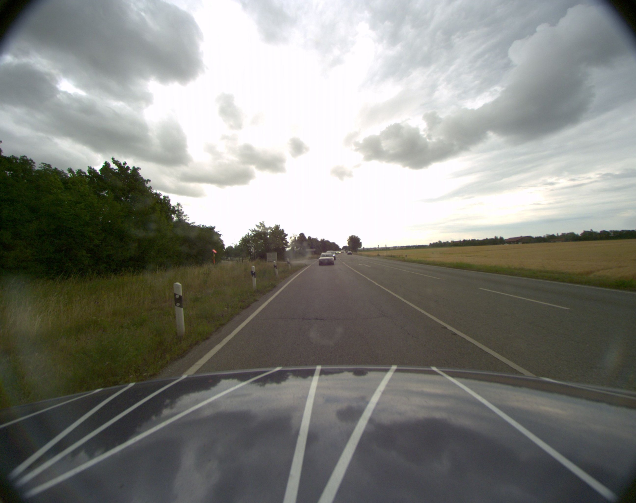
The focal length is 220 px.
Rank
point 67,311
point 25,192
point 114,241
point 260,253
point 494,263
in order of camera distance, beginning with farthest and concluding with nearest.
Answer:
point 260,253 > point 494,263 > point 114,241 > point 25,192 > point 67,311

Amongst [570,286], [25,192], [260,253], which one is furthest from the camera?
[260,253]

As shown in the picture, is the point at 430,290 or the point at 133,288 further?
the point at 133,288

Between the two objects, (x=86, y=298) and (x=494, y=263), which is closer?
(x=86, y=298)

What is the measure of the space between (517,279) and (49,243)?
76.5ft

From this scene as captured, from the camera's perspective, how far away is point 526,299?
6.99m

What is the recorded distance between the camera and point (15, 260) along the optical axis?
30.8ft

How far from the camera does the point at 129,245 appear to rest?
1475cm

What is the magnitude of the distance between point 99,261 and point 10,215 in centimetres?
454

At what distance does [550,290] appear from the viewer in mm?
8305

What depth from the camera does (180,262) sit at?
20.3 meters

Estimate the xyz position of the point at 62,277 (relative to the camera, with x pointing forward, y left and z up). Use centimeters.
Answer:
(1161, 1335, -124)

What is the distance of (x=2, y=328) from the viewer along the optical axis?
4.96m

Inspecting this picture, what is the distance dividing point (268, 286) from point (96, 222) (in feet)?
36.5

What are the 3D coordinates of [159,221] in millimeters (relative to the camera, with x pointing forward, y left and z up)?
(16761, 12005, 2449)

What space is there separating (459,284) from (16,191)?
21.3 m

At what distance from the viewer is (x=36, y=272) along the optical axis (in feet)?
33.5

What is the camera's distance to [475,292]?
321 inches

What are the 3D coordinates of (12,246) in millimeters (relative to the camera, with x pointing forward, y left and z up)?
(9645, 13259, 334)

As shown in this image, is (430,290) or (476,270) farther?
(476,270)

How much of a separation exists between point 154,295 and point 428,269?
17.4 meters

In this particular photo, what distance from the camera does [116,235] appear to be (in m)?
14.1

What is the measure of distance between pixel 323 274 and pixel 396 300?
868cm
